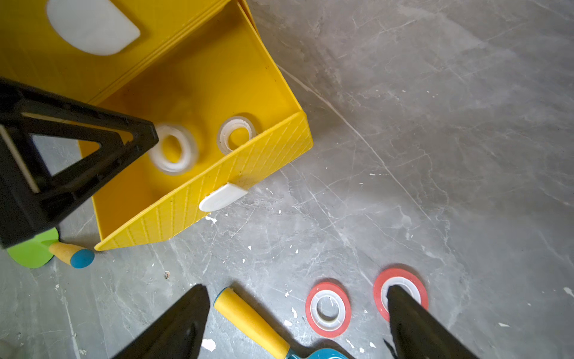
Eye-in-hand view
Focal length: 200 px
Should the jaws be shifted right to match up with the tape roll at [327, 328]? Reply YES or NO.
YES
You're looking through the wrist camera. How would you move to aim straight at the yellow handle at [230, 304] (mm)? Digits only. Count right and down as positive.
[-76, 141]
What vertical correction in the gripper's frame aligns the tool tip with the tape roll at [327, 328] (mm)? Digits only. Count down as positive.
152
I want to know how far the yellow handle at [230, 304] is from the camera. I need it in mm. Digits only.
239
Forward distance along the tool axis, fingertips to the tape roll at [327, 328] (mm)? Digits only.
72
